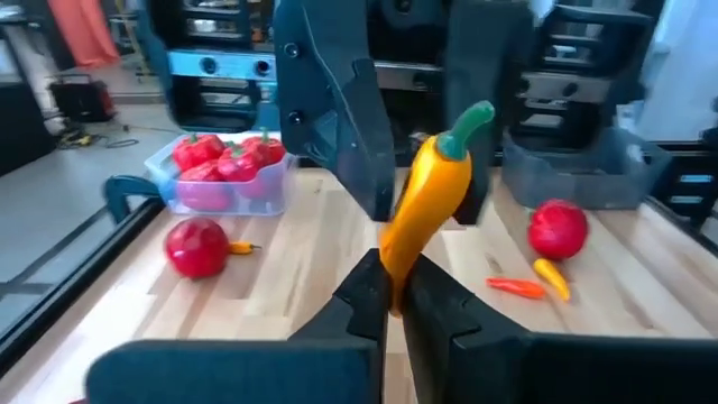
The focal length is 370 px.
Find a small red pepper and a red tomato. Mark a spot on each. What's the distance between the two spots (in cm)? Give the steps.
Small red pepper: at (203, 194), depth: about 51.8 cm
Red tomato: at (559, 223), depth: about 40.4 cm
Difference across the image: about 44.8 cm
Depth difference = 51.8 - 40.4 = 11.4 cm
Straight-line distance = sqrt(difference across the image^2 + depth difference^2) = sqrt(44.8^2 + 11.4^2) = 46.2 cm
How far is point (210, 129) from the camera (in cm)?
15.9
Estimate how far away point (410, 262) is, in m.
0.09
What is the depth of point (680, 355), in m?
0.04
